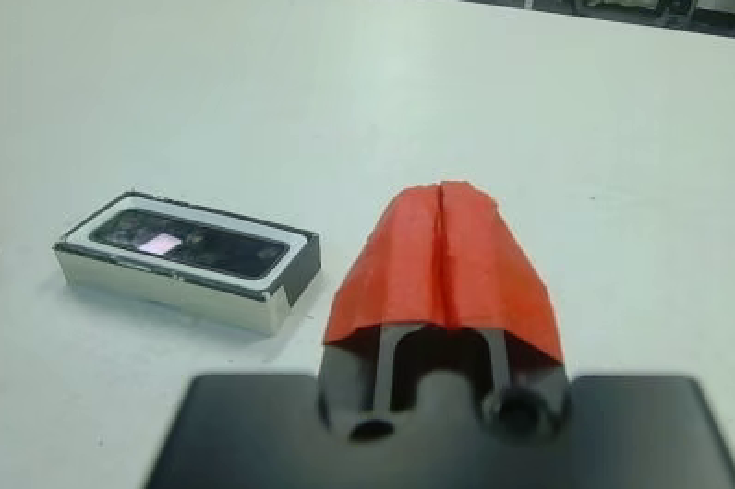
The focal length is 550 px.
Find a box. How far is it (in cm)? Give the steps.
Position in the image: (191, 257)
Endpoints: (71, 232), (307, 287)
Apparent size = √((307 − 71)² + (287 − 232)²) = 242 px
Physical size ≈ 10.9 cm
Distance = focal length × physical size ÷ apparent size = 550 × 10.9 ÷ 242 = 24.8 cm
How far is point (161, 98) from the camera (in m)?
0.419
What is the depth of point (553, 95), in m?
0.461
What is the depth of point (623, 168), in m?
0.365
